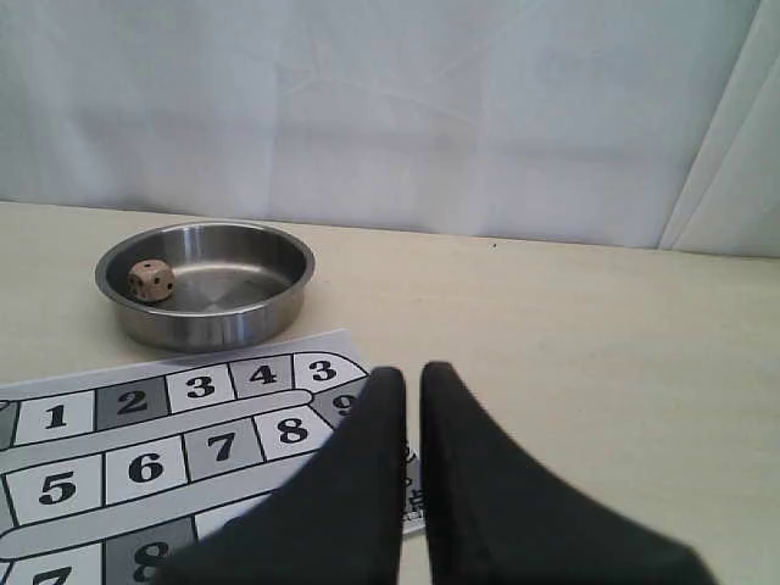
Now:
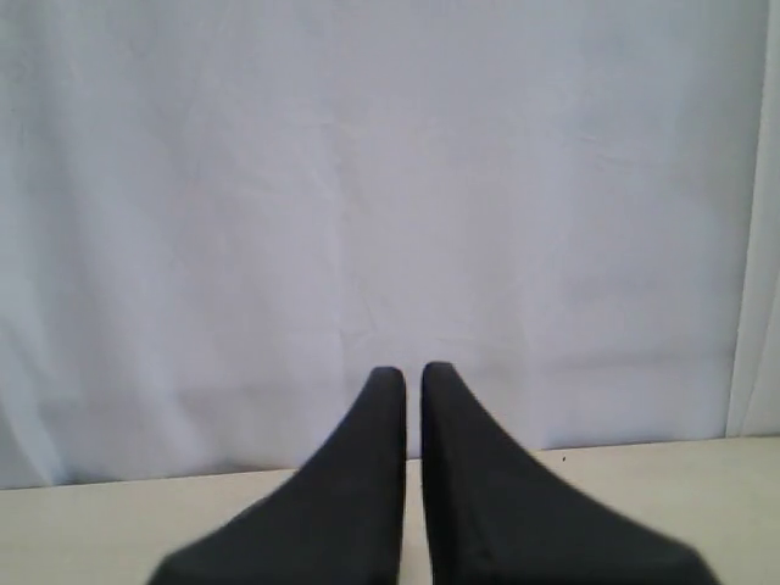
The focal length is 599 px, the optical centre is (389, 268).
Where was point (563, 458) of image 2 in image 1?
[493, 245]
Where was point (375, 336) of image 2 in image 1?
[317, 81]
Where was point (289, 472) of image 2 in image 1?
[202, 220]
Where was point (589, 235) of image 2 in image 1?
out of view
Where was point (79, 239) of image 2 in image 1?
out of view
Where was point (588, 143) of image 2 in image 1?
out of view
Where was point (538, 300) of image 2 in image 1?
[506, 68]
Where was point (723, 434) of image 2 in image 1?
[656, 245]
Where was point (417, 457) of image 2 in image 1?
[343, 226]
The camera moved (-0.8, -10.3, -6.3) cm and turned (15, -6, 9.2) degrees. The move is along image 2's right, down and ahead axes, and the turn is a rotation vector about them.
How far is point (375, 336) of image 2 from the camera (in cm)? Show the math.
Match in image 1: (317, 81)
Lens distortion: small
Corrected for the turn = (317, 81) rotated by (-15, 6, -9.2) degrees = (367, 252)
Disparity in y = 252 - 336 = -84 px
Pixels from centre = 252 - 268 = -16 px
Depth = (focal length * move down - pixels from centre * move ahead) / disparity = (599 * (-10.3) - (-16) * (-6.3)) / (-84) = (-6169.7 - 100.8) / (-84) = -6270.5 / (-84) = 74.6 cm
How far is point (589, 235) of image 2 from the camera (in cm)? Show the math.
Match in image 1: out of view, so can't triangulate
Depth ~ 70.5 cm
